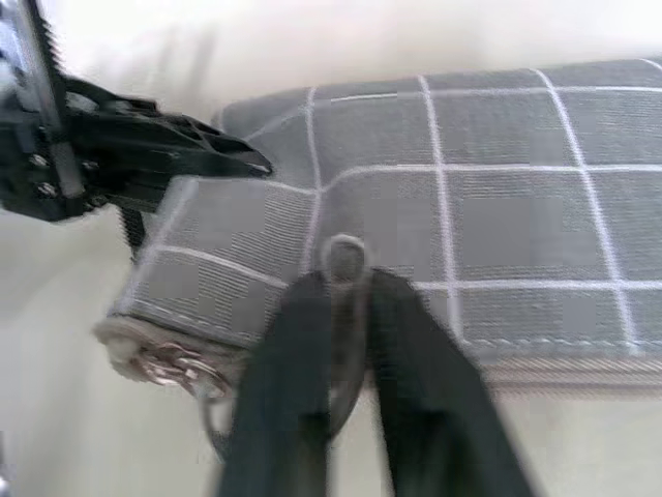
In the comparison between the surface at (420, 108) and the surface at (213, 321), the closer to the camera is the surface at (213, 321).
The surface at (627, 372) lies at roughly 9 centimeters from the camera.
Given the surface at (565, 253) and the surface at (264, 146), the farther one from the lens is the surface at (264, 146).
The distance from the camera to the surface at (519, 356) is 9 centimeters.
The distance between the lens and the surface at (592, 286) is 10 centimeters.
